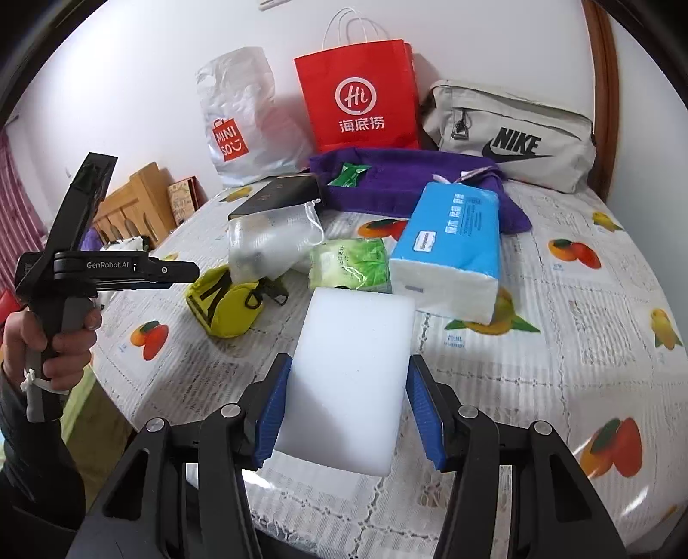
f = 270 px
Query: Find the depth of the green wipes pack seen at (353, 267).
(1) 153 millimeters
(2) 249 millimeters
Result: 2
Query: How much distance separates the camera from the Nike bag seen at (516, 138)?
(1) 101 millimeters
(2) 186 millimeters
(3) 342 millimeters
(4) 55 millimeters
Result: 3
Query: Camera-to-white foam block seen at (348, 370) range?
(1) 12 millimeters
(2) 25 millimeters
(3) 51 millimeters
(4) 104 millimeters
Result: 4
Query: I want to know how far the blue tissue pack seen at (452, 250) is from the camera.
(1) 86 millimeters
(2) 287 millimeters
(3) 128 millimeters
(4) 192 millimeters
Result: 4
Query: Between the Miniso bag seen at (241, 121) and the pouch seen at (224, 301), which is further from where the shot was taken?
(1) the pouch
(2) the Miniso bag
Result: 2
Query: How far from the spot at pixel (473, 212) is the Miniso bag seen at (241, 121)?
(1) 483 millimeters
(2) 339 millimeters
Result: 1
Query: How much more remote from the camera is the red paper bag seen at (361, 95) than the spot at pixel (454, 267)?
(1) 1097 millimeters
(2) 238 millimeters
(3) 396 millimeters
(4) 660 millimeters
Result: 2
